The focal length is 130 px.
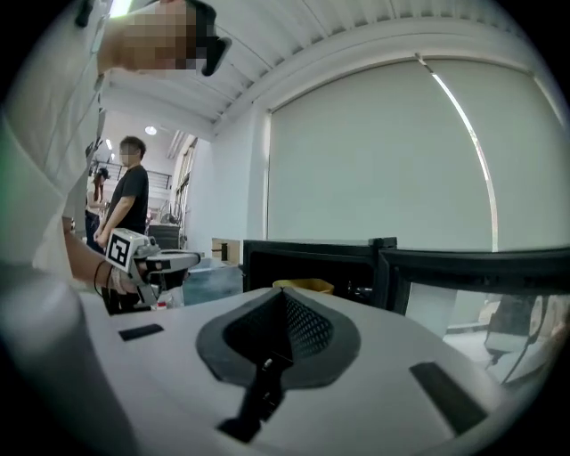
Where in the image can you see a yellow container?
(303, 286)

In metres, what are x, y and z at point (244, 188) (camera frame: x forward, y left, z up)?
(1.202, 0.374, 0.329)

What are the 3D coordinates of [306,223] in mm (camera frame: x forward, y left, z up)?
(1028, -172, 4)

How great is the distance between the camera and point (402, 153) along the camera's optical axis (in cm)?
62.2

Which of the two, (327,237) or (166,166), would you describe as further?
(166,166)

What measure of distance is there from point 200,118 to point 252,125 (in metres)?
1.311

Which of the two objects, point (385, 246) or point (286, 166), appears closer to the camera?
point (385, 246)

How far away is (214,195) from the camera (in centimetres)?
160.5

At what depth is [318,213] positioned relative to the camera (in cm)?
97.3

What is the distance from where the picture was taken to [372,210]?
29.25 inches

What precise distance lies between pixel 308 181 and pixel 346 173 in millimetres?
304

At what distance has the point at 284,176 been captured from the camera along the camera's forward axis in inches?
47.01

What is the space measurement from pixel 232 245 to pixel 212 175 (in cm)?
114.3

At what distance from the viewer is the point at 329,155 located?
0.933 m

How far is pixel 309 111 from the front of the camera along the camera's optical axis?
1052 millimetres

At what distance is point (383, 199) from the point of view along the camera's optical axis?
70.4cm

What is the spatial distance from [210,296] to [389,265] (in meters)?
1.069

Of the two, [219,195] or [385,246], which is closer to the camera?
[385,246]
